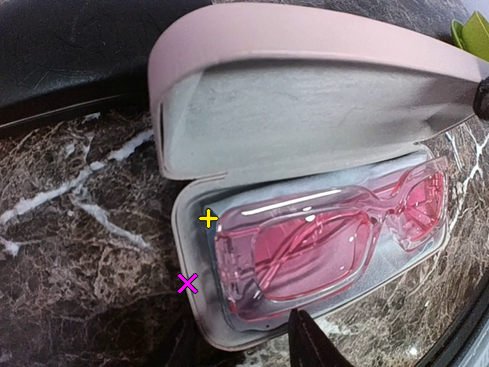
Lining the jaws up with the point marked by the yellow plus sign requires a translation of 13 millimeters to the left and 39 millimeters up.
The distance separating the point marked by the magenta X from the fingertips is 28 millimeters.
